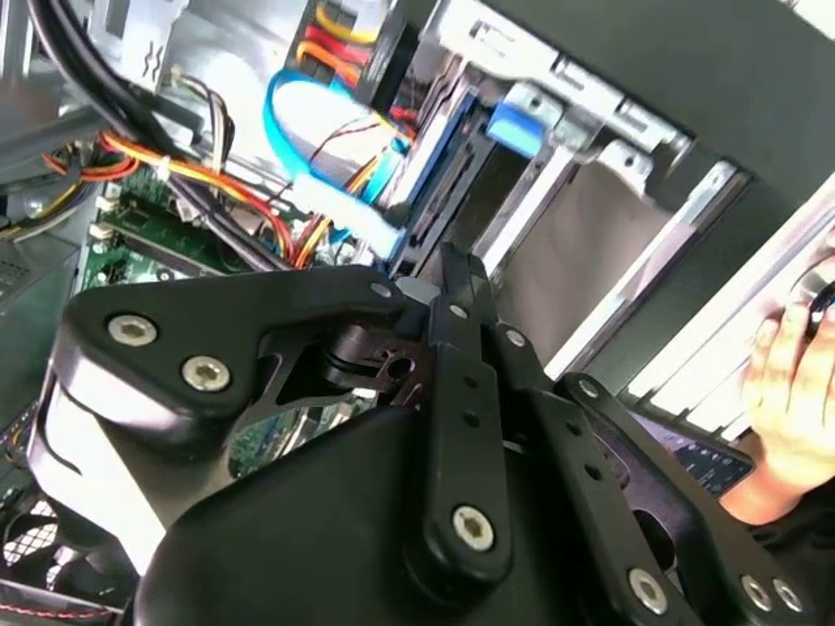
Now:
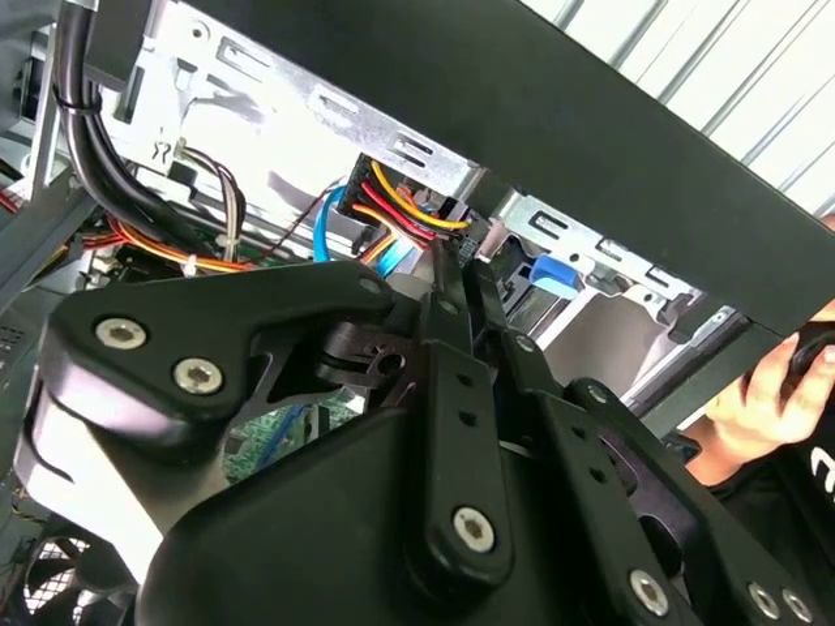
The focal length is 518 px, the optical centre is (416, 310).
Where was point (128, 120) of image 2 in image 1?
[119, 36]
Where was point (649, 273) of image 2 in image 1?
[619, 110]
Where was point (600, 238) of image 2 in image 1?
[555, 55]
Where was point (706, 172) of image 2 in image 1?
out of view
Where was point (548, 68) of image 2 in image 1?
out of view
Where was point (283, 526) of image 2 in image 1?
on the gripper
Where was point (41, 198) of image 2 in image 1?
[19, 88]
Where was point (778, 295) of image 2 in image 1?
[780, 139]
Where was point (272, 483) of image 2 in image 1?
on the gripper
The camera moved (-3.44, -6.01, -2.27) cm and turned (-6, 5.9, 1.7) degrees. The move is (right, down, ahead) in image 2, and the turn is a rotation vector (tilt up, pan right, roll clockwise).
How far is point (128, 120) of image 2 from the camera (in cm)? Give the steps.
In image 1: (119, 36)
Lens distortion: small
Corrected for the turn = (119, 36) rotated by (6, -5.9, -1.7) degrees = (9, -50)
Parallax in y = -50 − 120 = -170 px
Pixels from centre = -50 − 310 = -360 px
Depth = (focal length × move down − pixels from centre × move ahead) ÷ parallax = (518 × (-6.01) − (-360) × (-2.27)) ÷ (-170) = (-3113.18 − 817.2) ÷ (-170) = -3930.38 ÷ (-170) = 23.1 cm
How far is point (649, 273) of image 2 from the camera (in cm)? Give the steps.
In image 1: (619, 110)
Lens distortion: small
Corrected for the turn = (619, 110) rotated by (6, -5.9, -1.7) degrees = (561, 48)
Parallax in y = 48 − 273 = -225 px
Pixels from centre = 48 − 310 = -262 px
Depth = (focal length × move down − pixels from centre × move ahead) ÷ parallax = (518 × (-6.01) − (-262) × (-2.27)) ÷ (-225) = (-3113.18 − 594.74) ÷ (-225) = -3707.92 ÷ (-225) = 16.5 cm
